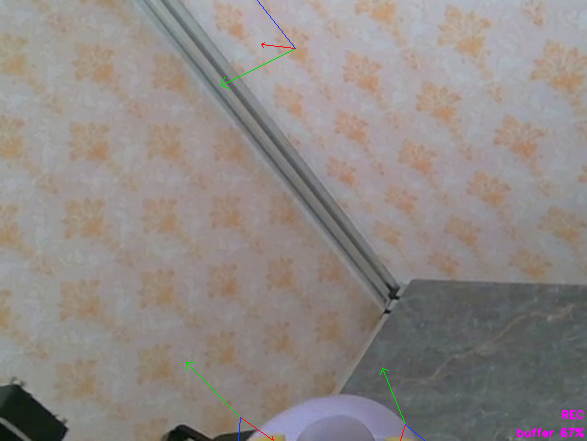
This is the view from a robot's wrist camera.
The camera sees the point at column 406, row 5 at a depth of 542mm.
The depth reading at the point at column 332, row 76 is 677mm.
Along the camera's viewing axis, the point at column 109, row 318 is 698mm out.
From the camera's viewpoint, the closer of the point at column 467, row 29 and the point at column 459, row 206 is the point at column 467, row 29.
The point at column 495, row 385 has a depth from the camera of 626mm.
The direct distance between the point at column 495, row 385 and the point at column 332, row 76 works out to 412mm.
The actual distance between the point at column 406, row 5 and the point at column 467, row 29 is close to 64mm.
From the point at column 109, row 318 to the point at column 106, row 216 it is 124mm.
